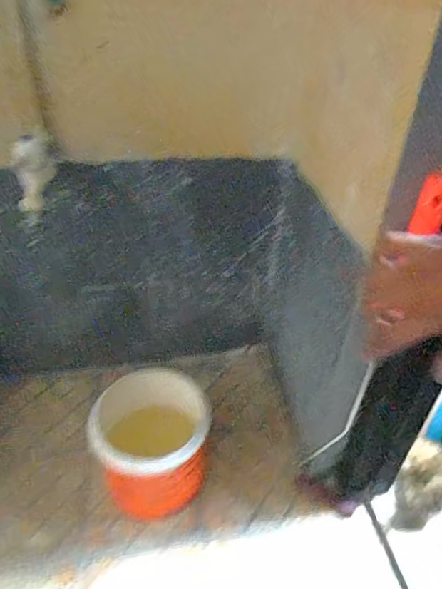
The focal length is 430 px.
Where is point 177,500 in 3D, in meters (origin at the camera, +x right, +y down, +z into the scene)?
(-0.081, 0.380, 0.790)

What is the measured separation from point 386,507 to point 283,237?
547 mm

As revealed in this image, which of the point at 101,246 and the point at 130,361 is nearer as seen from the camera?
the point at 101,246

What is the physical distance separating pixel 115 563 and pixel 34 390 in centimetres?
40.1

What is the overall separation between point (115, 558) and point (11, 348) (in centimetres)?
47.4

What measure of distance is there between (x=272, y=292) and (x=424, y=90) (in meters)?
0.64

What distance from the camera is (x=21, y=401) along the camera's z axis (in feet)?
2.98

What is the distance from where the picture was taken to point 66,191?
76.9 cm

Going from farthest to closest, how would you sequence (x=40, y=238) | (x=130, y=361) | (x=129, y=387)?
(x=130, y=361), (x=40, y=238), (x=129, y=387)

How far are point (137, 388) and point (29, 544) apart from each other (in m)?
0.31

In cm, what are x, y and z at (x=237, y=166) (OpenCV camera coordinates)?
(3.1, -23.7, 79.2)

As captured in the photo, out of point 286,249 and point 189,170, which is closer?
point 189,170

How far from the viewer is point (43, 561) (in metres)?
0.70

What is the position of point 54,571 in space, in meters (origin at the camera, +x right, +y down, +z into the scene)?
(-0.270, 0.449, 0.694)

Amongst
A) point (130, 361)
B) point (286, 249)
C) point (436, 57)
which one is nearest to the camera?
point (436, 57)

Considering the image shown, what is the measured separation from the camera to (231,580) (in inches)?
27.81

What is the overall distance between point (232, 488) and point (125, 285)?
46.4 centimetres

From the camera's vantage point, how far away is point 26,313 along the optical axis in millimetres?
903

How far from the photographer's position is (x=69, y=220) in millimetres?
809

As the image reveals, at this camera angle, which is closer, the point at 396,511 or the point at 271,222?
the point at 396,511

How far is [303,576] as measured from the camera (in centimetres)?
71.3

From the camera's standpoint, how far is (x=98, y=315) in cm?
95.4

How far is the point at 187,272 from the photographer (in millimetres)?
942
